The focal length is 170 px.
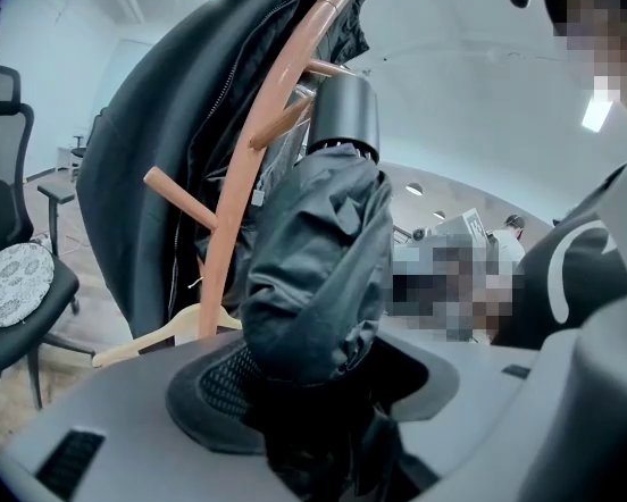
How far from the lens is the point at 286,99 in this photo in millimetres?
150

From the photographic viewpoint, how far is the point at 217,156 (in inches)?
7.55

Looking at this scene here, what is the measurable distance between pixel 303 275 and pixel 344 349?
0.144 ft

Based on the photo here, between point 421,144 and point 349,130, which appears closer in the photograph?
point 349,130

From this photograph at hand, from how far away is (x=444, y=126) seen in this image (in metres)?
2.375

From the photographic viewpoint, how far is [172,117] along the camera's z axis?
131 mm

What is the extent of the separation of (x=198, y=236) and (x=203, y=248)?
0.062 ft

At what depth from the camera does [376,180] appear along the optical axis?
90mm

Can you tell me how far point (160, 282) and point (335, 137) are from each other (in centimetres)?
30.6

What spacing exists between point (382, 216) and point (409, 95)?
164.75 inches

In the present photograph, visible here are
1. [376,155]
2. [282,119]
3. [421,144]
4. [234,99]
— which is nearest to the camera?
[376,155]

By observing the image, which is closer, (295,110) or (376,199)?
(376,199)

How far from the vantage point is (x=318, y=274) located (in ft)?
0.257

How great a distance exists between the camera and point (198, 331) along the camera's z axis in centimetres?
26.6

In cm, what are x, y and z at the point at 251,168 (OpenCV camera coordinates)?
(-6.8, -9.0, 17.0)

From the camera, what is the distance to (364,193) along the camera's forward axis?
87 mm

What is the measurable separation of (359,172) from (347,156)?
0.043ft

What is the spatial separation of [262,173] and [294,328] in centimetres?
18.0

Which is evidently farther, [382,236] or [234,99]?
[234,99]

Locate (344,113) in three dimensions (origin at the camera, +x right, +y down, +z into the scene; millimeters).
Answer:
(21, -91, 93)

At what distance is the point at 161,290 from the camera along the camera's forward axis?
0.723 feet

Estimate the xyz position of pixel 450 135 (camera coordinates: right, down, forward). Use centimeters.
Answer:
(268.9, -222.5, 242.0)

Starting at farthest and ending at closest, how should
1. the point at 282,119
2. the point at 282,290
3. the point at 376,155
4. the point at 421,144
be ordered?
the point at 421,144, the point at 282,119, the point at 376,155, the point at 282,290
